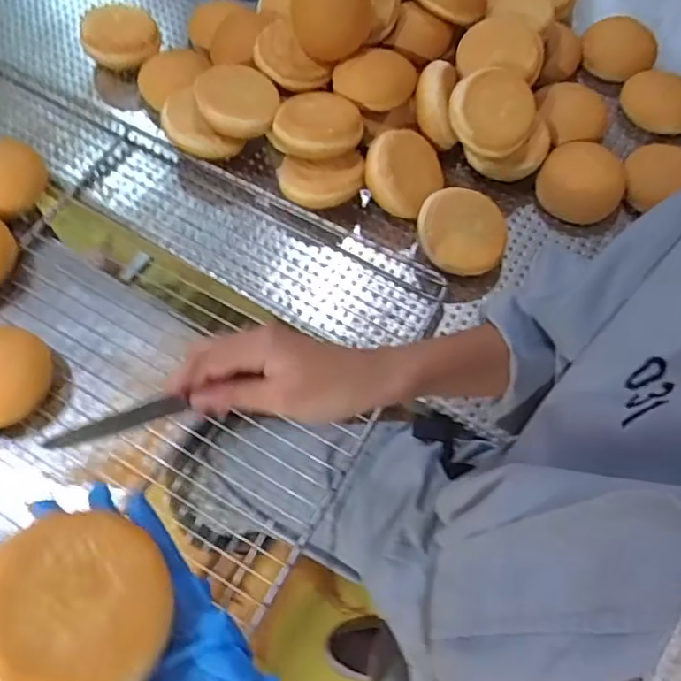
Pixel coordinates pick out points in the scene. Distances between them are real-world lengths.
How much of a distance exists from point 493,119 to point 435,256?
15.8 cm

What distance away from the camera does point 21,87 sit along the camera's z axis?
31.72 inches

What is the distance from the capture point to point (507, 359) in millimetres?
407

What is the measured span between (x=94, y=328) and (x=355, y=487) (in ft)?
1.062

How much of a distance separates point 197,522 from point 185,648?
0.849 ft

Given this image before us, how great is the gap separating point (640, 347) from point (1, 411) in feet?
1.856

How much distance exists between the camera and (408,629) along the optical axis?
50.9 cm

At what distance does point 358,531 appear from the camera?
615 millimetres

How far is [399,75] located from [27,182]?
437 mm

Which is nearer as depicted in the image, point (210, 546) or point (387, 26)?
point (210, 546)

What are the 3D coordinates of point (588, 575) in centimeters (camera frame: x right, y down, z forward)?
(8.6, 8.2, 21.7)

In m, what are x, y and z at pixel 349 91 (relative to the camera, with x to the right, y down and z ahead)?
(0.011, -0.290, 0.727)

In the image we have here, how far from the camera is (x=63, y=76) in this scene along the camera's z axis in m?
0.812

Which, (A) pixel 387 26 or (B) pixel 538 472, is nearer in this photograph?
(B) pixel 538 472

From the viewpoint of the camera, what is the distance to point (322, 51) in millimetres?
724

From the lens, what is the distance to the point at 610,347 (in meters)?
0.315

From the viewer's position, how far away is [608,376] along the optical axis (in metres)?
0.306

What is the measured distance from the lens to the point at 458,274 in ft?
2.258

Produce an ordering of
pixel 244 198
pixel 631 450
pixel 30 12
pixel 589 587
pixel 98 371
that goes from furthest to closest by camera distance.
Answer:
pixel 30 12 > pixel 244 198 > pixel 98 371 > pixel 631 450 > pixel 589 587

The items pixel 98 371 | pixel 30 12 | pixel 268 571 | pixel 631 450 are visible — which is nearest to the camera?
pixel 631 450

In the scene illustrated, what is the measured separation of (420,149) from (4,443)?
0.533 meters

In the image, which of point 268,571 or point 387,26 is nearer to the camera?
point 268,571

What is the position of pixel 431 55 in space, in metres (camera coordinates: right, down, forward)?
(0.112, -0.354, 0.774)
